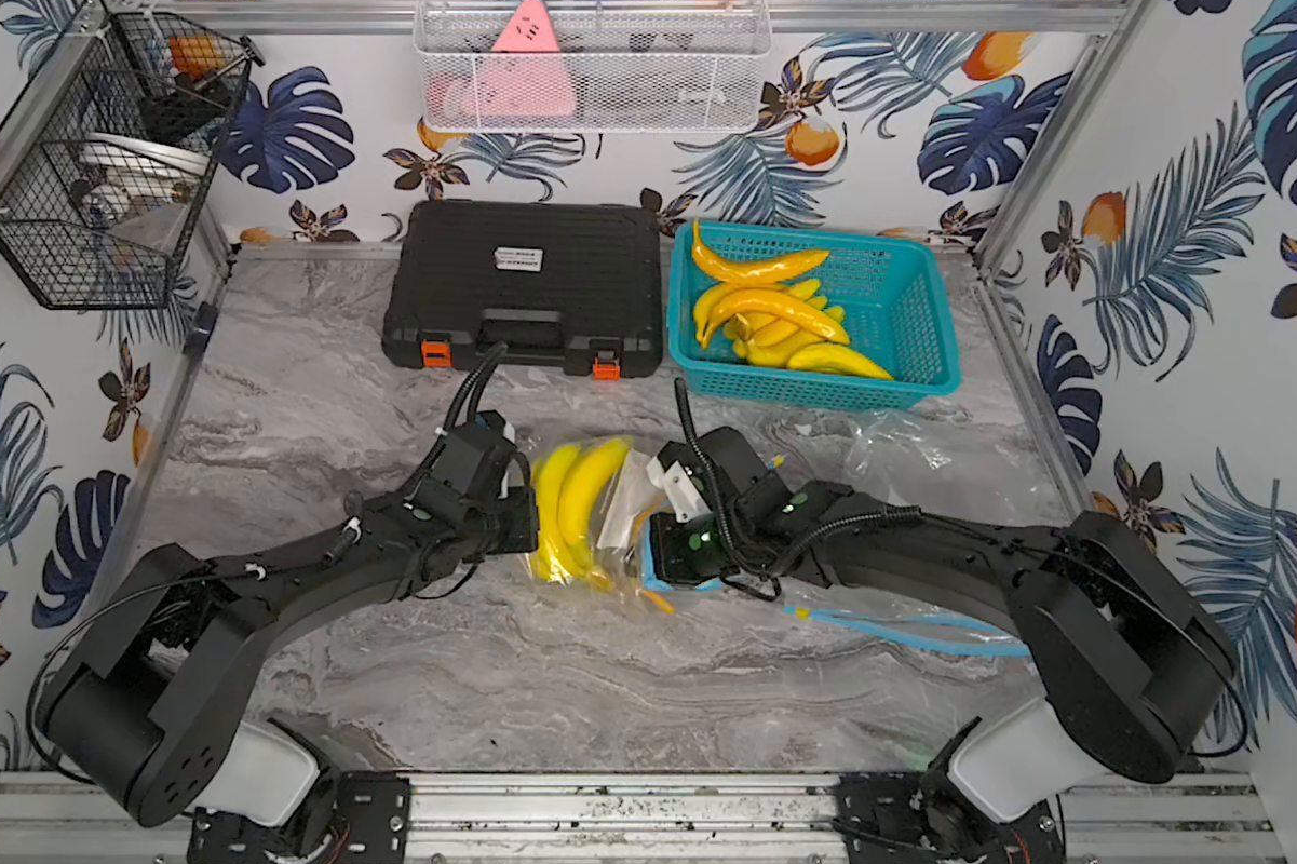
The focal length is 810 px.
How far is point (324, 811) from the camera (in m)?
0.67
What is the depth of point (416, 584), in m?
0.66
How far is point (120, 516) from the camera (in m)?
1.01
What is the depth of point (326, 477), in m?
1.00
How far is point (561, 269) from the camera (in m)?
1.11
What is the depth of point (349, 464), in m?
1.00
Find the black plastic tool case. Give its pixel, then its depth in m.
(517, 287), 1.103 m
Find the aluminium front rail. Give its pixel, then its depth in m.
(691, 834), 0.761 m
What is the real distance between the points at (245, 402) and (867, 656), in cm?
82.0
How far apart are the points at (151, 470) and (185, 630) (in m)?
0.63
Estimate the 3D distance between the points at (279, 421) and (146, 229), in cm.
32.1
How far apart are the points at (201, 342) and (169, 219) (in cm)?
33.5
